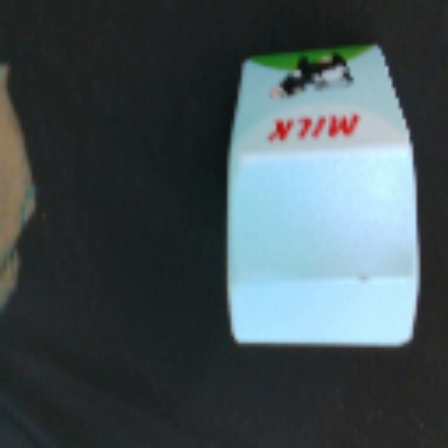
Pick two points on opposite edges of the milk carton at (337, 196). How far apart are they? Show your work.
Real span: about 5.0 cm
Opposite edges: (229, 196), (414, 196)
Span in the image = 414 - 229 = 185 px
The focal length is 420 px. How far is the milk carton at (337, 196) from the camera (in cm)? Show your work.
Distance from the camera = focal length * real span / span in the image = 420 * 5.0 / 185 = 11.4 cm
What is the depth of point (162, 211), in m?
0.174
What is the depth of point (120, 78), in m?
0.148
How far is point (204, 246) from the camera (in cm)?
18.4
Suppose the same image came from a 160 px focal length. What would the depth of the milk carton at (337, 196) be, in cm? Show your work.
Distance from the camera = focal length * real span / span in the image = 160 * 5.0 / 185 = 4.3 cm
